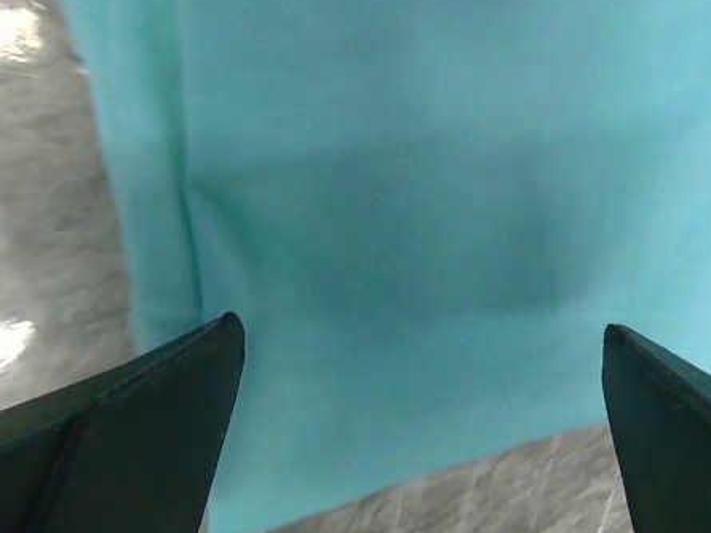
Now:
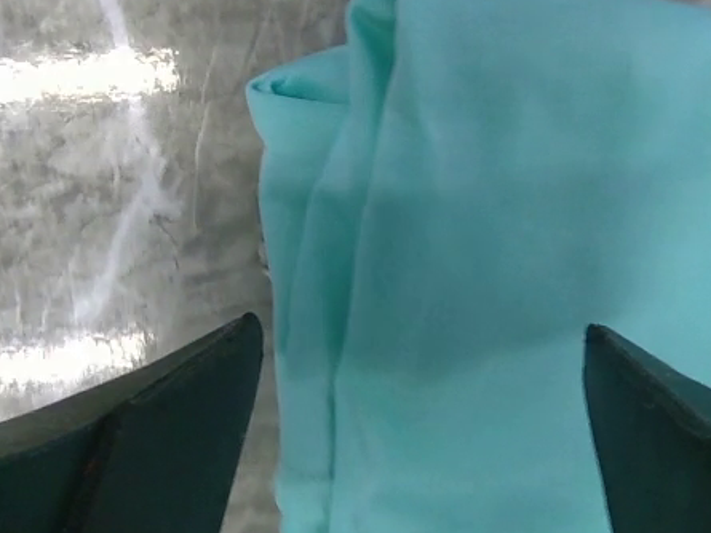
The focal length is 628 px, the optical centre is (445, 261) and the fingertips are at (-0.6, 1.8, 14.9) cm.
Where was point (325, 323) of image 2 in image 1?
[159, 119]
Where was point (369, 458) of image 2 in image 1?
[245, 286]
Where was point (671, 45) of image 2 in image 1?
out of view
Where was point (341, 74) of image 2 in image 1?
out of view
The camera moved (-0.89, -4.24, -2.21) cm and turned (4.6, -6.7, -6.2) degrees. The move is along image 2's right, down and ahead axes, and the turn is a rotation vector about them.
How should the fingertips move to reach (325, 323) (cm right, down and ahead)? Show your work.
Same point in image 1: (159, 119)
Lens distortion: small
With the camera's turn undone = (159, 119) rotated by (-4.6, 6.7, 6.2) degrees = (260, 152)
Shift in y = 152 − 323 = -171 px
Pixels from centre = 152 − 261 = -109 px
Depth = (focal length × move down − pixels from centre × move ahead) ÷ shift = (628 × (-4.24) − (-109) × (-2.21)) ÷ (-171) = (-2662.72 − 240.89) ÷ (-171) = -2903.61 ÷ (-171) = 17.0 cm
Right of the camera = (x − centre x) × depth ÷ focal length = (325 − 445) × 17.0 ÷ 628 = -3.2 cm
Down from the camera = (y − centre y) × depth ÷ focal length = (323 − 261) × 17.0 ÷ 628 = 1.7 cm
From the fingertips = (right, down, depth) − fingertips = (-3.2, 1.7, 17.0) − (-0.6, 1.8, 14.9) = (-2.6, -0.1, 2.1) cm
Between the fingers? maybe
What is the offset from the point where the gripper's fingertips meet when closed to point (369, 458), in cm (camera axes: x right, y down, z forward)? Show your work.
Same point in image 1: (245, 286)
Lens distortion: small
With the camera's turn undone = (245, 286) rotated by (-4.6, 6.7, 6.2) degrees = (318, 318)
Shift in y = 318 − 458 = -140 px
Pixels from centre = 318 − 261 = 57 px
Depth = (focal length × move down − pixels from centre × move ahead) ÷ shift = (628 × (-4.24) − 57 × (-2.21)) ÷ (-140) = (-2662.72 − (-125.97)) ÷ (-140) = -2536.75 ÷ (-140) = 18.1 cm
Right of the camera = (x − centre x) × depth ÷ focal length = (369 − 445) × 18.1 ÷ 628 = -2.2 cm
Down from the camera = (y − centre y) × depth ÷ focal length = (458 − 261) × 18.1 ÷ 628 = 5.7 cm
From the fingertips = (right, down, depth) − fingertips = (-2.2, 5.7, 18.1) − (-0.6, 1.8, 14.9) = (-1.6, 3.9, 3.2) cm
Between the fingers? no
